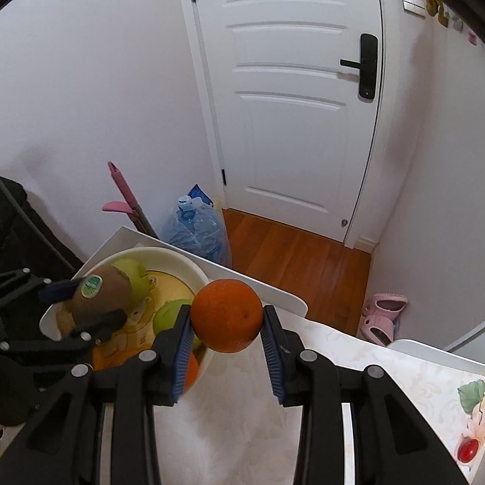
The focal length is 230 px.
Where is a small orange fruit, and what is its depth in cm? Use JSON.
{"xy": [225, 312], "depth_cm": 10.4}
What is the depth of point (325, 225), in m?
1.17
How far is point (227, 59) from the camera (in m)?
0.72
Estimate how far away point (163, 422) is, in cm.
17.5
